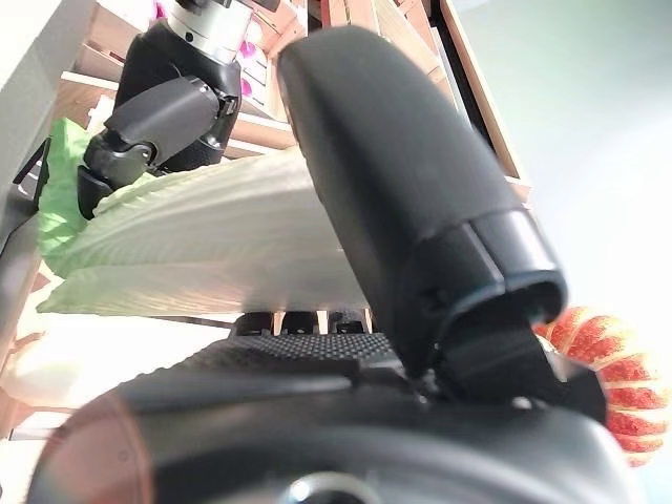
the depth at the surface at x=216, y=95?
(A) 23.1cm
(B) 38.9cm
(A)
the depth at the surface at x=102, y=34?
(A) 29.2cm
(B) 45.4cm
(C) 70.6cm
(B)
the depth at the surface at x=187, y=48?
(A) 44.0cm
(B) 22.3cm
(B)
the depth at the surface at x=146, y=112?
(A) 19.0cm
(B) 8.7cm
(A)
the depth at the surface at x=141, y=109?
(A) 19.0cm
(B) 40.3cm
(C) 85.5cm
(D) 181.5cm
(A)
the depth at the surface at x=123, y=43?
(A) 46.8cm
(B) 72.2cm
(A)
